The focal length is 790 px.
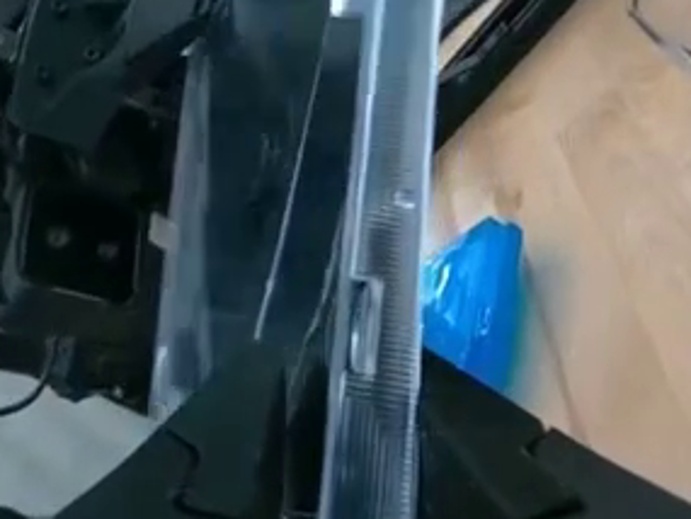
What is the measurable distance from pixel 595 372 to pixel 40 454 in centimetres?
232.7

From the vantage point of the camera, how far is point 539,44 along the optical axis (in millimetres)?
636

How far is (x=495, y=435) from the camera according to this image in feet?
0.251

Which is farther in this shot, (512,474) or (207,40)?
(207,40)

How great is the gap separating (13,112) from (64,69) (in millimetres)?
22

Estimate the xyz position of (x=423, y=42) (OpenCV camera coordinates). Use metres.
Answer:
(0.009, -0.027, 0.098)

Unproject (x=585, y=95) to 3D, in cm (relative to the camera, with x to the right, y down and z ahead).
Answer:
(15.6, -10.8, 53.7)

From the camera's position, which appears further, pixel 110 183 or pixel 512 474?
pixel 110 183

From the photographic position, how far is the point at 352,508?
8.7cm

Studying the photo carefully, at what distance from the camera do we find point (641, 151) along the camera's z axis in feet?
1.502

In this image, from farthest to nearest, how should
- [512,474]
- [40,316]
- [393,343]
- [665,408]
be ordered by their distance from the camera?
[665,408], [40,316], [393,343], [512,474]

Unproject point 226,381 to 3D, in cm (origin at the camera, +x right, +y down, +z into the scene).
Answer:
(-1.3, 1.3, 8.6)

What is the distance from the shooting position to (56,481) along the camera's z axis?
7.755ft

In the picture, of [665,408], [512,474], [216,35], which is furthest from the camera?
[665,408]

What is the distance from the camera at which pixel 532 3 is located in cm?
64.0

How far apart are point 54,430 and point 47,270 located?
2.415 metres

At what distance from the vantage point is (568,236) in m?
0.476

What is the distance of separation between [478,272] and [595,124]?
0.122 meters

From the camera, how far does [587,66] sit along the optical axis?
0.554 metres

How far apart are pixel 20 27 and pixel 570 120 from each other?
1.274 feet

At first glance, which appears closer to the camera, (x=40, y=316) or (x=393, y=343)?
(x=393, y=343)

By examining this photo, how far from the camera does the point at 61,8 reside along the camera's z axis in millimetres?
244
